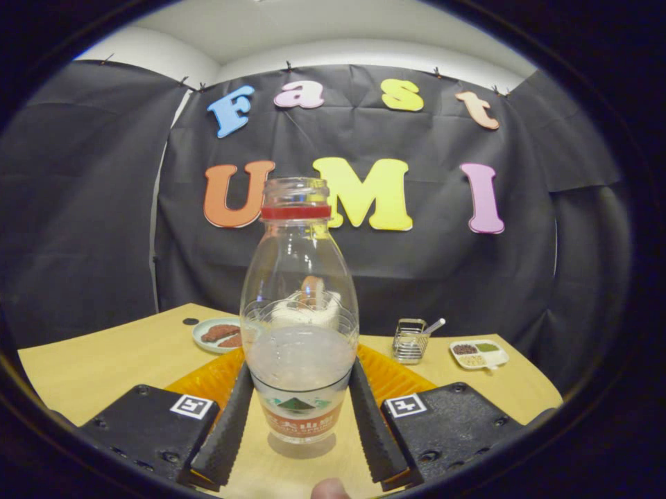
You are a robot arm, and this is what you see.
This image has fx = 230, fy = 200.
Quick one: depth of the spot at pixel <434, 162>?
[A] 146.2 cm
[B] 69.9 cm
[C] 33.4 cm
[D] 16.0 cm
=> B
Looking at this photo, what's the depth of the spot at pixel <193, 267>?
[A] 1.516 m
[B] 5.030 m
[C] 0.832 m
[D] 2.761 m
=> C
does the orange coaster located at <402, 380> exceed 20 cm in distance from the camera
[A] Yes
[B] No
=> B
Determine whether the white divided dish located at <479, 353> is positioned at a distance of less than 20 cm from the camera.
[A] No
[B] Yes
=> A
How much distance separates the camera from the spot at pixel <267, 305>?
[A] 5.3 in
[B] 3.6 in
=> B
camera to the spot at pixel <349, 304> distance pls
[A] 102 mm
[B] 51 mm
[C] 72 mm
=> A
